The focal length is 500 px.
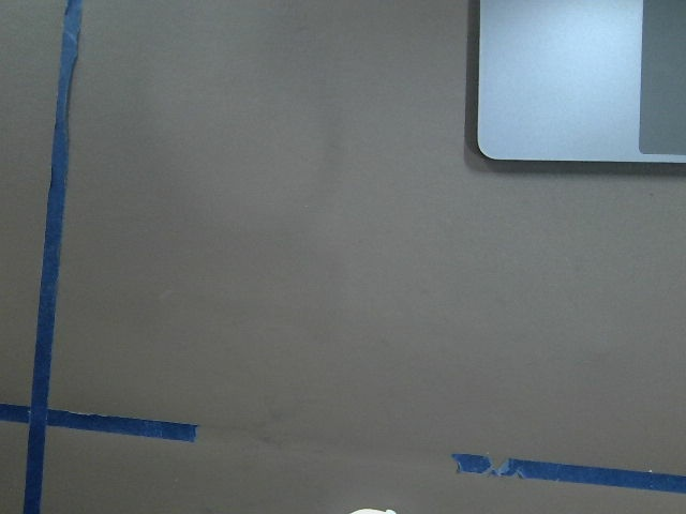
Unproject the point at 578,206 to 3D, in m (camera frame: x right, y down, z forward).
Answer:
(0.128, -0.029, 0.271)

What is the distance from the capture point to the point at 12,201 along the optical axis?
28.3cm

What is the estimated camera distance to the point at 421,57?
10.71 inches

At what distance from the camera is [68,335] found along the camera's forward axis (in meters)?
0.284

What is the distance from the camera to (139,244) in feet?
0.923

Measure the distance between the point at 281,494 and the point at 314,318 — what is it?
102mm

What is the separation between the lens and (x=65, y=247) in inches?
11.14

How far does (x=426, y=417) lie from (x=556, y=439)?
0.239 ft

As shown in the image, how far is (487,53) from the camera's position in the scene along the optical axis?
26.8 cm

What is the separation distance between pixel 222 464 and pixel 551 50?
0.291 metres

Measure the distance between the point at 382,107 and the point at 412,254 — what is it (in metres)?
0.082

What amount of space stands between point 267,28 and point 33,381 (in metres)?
0.240

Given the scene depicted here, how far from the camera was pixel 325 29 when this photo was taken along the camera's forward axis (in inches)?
10.78

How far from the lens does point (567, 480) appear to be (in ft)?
0.902

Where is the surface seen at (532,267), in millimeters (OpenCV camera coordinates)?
(103, 4, 273)

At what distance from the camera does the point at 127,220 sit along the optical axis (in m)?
0.281

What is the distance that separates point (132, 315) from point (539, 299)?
8.95 inches

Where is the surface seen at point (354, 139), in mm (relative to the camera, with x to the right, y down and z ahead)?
(6, -66, 275)
